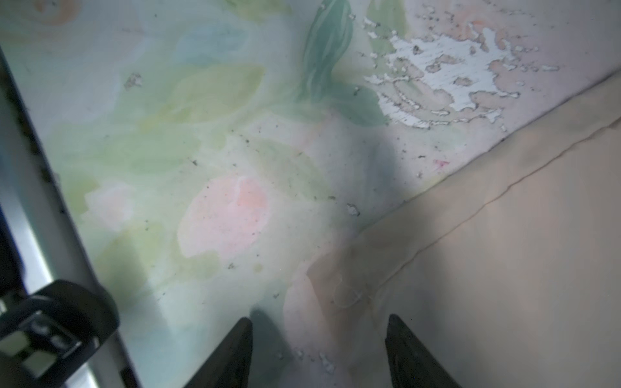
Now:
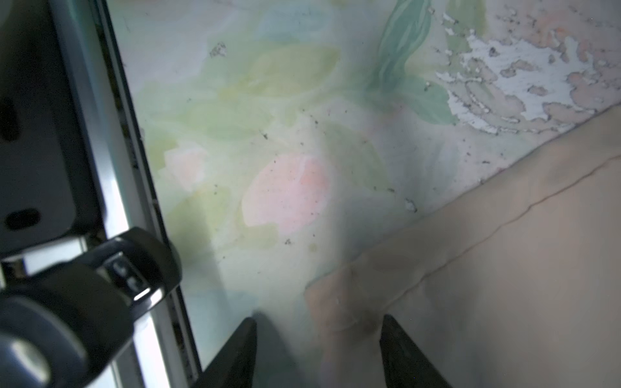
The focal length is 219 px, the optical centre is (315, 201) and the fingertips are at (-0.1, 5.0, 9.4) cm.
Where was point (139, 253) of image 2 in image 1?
[62, 307]
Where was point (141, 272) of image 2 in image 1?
[66, 328]
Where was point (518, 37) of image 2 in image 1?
[439, 33]
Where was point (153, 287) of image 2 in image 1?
[83, 341]
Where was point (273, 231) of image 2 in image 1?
[213, 258]
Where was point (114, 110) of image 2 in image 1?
[27, 155]
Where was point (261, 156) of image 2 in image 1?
[192, 184]
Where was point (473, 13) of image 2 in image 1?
[393, 15]
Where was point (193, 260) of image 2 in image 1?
[130, 302]
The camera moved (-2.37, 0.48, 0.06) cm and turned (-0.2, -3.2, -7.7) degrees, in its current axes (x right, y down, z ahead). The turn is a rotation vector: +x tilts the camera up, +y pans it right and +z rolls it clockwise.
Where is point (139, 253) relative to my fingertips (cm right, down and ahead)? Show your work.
Match in image 1: (62, 307)
Lens distortion: small
Without the rotation = (62, 307) rotated by (0.2, 3.2, 7.7) degrees = (78, 268)
Parallax in x = 78 - 139 = -61 px
Pixels from centre = 78 - 315 = -237 px
Depth = (focal length · move right - pixels from centre · move ahead) / parallax = (219 · (-2.37) - (-237) · 0.06) / (-61) = (-519.03 - (-14.22)) / (-61) = -504.81 / (-61) = 8.3 cm
Right of the camera ≈ -6.7 cm
Down from the camera ≈ 1.8 cm
Offset = (right, down, depth) - fingertips = (-6.7, 1.8, 8.3) - (-0.1, 5.0, 9.4) = (-6.6, -3.2, -1.1) cm
Is that point where the fingertips would close? no
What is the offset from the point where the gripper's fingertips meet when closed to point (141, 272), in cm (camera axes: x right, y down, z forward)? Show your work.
Match in image 1: (66, 328)
Lens distortion: small
Without the rotation = (66, 328) rotated by (0.2, 3.2, 7.7) degrees = (79, 288)
Parallax in x = 79 - 141 = -62 px
Pixels from centre = 79 - 315 = -236 px
Depth = (focal length · move right - pixels from centre · move ahead) / parallax = (219 · (-2.37) - (-236) · 0.06) / (-62) = (-519.03 - (-14.16)) / (-62) = -504.87 / (-62) = 8.1 cm
Right of the camera = (x - centre x) · depth / focal length = (141 - 315) · 8.1 / 219 = -6.4 cm
Down from the camera = (y - centre y) · depth / focal length = (272 - 201) · 8.1 / 219 = 2.6 cm
Offset = (right, down, depth) - fingertips = (-6.4, 2.6, 8.1) - (-0.1, 5.0, 9.4) = (-6.3, -2.4, -1.3) cm
Is that point where the fingertips would close? no
